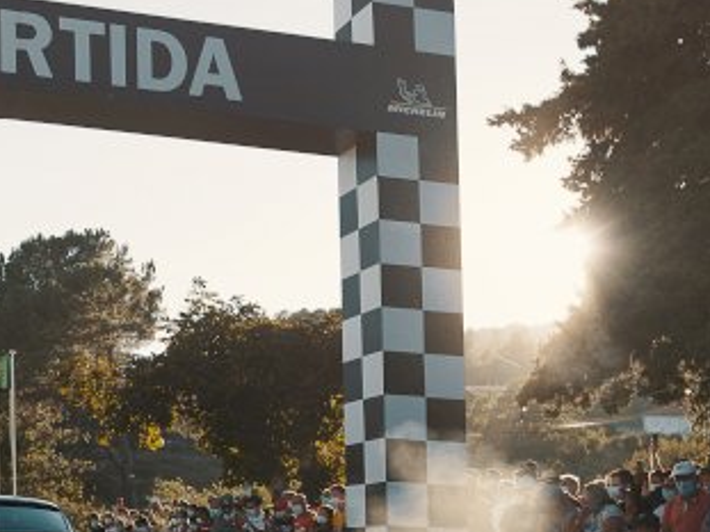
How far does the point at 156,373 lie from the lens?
32.6 metres

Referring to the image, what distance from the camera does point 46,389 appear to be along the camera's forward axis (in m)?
74.6

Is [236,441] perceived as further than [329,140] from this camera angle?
Yes

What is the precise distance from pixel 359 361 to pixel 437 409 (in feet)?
2.63

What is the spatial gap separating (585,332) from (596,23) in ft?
19.3

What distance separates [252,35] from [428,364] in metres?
3.20

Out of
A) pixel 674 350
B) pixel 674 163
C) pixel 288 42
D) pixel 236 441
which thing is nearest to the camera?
pixel 288 42

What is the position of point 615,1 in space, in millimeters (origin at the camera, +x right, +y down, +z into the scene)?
(4247, -4330, 25887)

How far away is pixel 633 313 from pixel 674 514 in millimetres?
13562

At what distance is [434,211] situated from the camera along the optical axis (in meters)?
13.6

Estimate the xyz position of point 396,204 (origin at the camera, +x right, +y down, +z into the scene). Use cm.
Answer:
(35, -53, 1336)

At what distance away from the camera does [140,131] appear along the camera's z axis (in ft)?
43.8

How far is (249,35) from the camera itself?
1316 centimetres

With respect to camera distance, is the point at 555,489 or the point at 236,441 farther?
the point at 236,441

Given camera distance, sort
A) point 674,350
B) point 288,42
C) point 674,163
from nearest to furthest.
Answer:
point 288,42, point 674,163, point 674,350

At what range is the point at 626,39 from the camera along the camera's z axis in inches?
955

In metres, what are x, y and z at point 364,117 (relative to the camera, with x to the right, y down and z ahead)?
(0.07, -1.28, 13.35)

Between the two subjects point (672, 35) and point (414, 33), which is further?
point (672, 35)

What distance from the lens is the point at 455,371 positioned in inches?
526

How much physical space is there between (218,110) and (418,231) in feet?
6.76

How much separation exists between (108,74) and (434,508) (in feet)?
14.9

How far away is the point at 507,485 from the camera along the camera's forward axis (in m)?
16.3

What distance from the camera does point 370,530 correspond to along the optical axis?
12.9 meters
